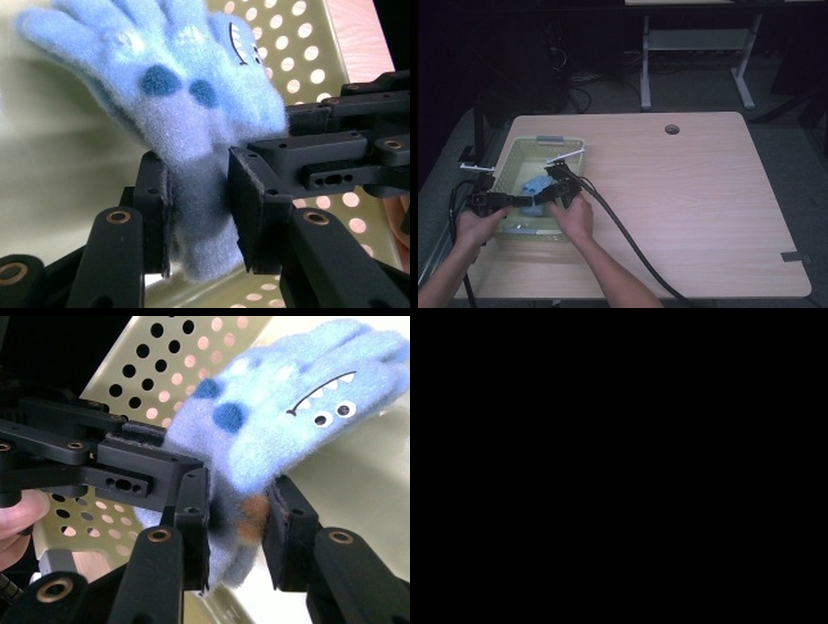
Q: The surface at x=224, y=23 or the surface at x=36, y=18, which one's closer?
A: the surface at x=36, y=18
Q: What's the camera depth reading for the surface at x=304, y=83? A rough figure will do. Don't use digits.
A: nineteen centimetres
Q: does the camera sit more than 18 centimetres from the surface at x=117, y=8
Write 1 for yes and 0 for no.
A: 0
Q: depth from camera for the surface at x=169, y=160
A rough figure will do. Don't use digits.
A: eight centimetres
